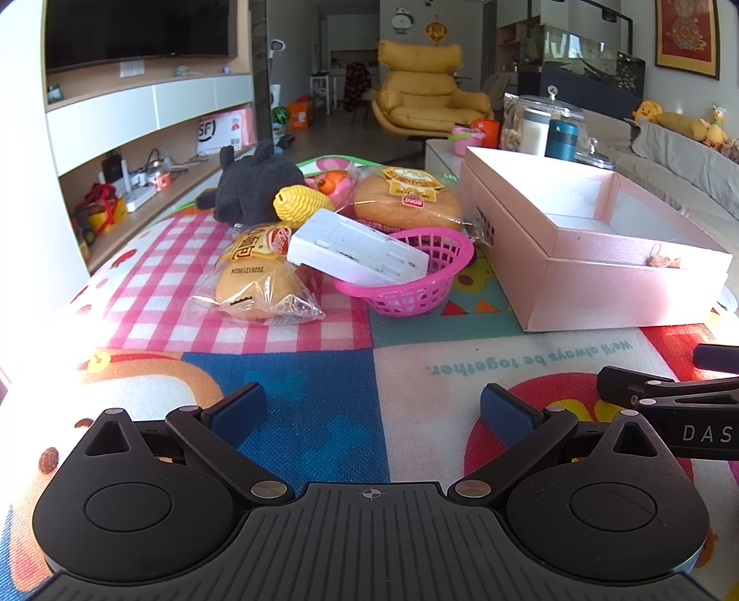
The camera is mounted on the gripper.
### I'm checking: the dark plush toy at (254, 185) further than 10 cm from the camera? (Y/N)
Y

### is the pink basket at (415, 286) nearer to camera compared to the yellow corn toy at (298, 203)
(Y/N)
Y

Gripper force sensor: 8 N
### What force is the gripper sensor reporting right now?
8 N

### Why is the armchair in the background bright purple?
It isn't purple; it's yellowish tan.

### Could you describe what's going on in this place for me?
A table with a colorful patterned cloth holds packaged bread, a few toys, a small basket and an open box, with dark gripper fingers at the near edge. Behind it is a home living area with an armchair, a sofa and a wall-mounted TV.

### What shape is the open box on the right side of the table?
Rectangular

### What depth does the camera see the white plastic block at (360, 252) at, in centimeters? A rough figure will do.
19 cm

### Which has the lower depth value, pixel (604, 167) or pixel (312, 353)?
pixel (312, 353)

